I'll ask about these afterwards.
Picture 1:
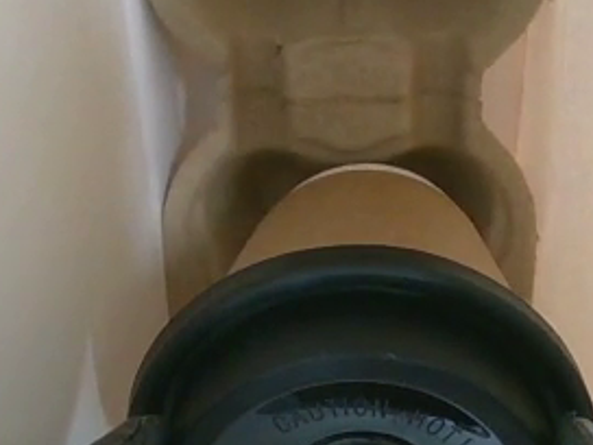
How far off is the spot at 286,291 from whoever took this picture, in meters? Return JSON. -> {"estimate_m": 0.140}
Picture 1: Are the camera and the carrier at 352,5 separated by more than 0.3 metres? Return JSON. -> {"estimate": false}
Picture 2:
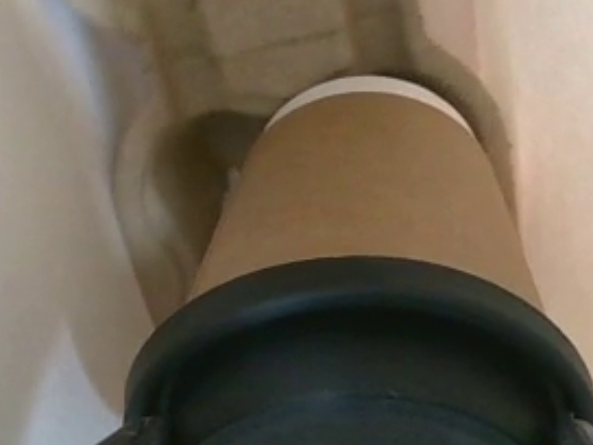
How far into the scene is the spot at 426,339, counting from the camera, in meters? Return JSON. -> {"estimate_m": 0.131}
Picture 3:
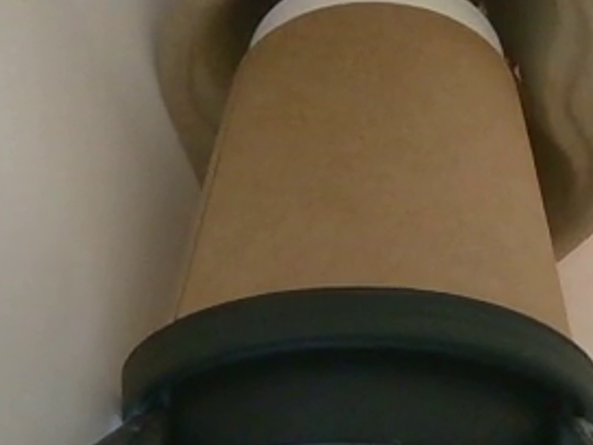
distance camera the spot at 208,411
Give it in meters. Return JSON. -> {"estimate_m": 0.129}
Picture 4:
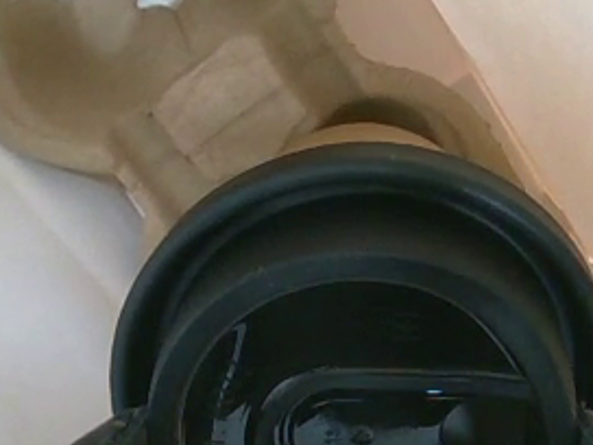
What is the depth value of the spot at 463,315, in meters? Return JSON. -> {"estimate_m": 0.127}
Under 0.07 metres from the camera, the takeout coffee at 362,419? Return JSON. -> {"estimate": false}
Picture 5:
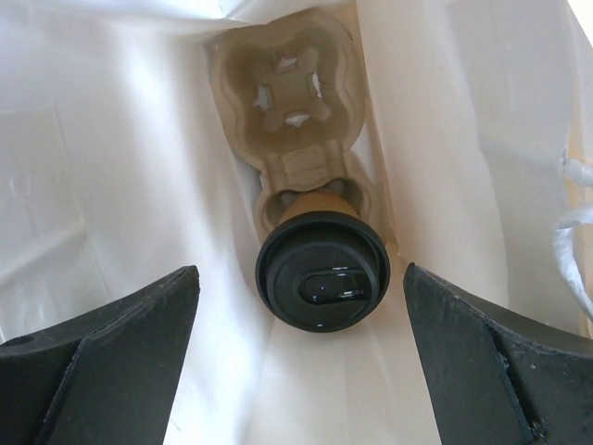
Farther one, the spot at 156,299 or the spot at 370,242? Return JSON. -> {"estimate": "spot at 370,242"}
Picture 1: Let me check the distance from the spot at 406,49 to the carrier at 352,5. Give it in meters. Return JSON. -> {"estimate_m": 0.015}
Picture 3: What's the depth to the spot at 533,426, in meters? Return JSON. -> {"estimate_m": 0.129}
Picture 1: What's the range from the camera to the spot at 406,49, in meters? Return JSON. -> {"estimate_m": 0.198}
